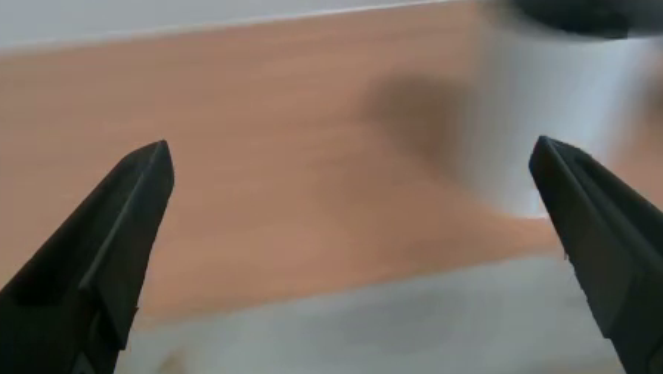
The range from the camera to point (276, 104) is 26.2 in.
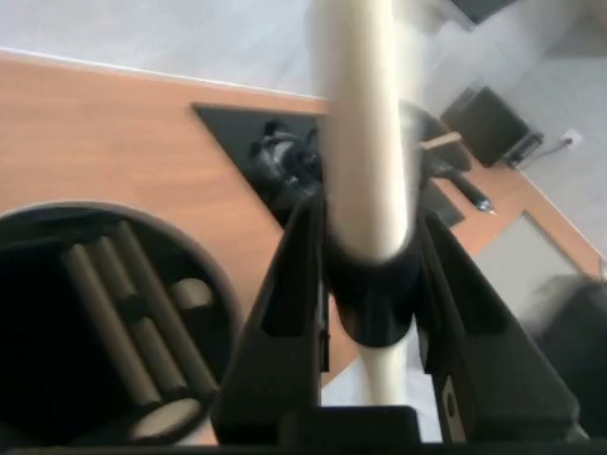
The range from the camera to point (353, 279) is 3.4 in.
